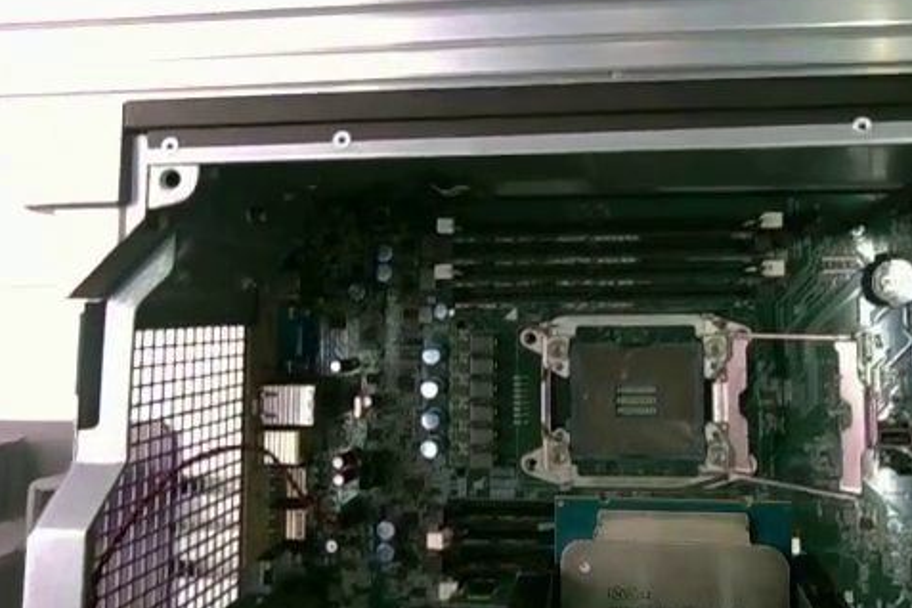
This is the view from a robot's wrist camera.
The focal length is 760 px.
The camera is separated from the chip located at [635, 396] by three hundred thirty-four millimetres.
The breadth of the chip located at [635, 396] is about fifty-nine millimetres.
